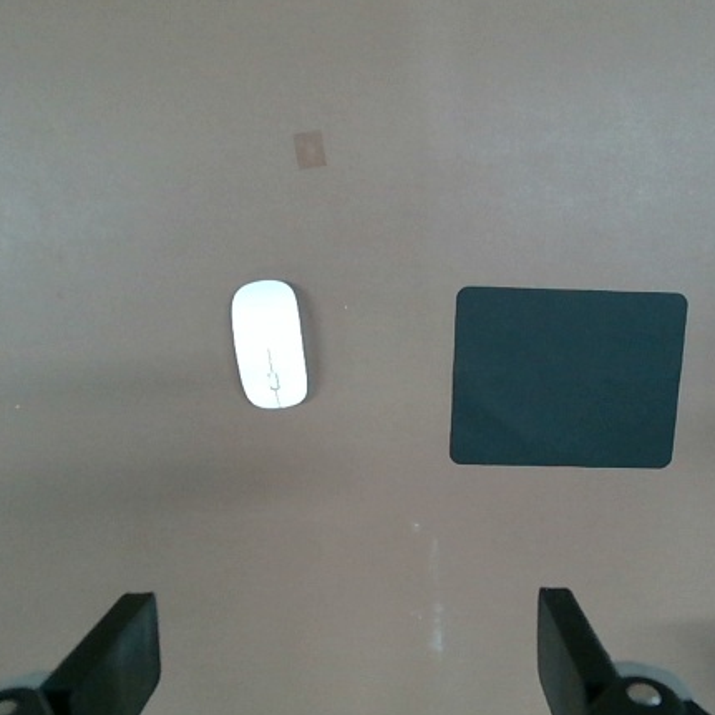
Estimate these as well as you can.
[INFO] the white mouse from gripper fingertips: 41.4 cm
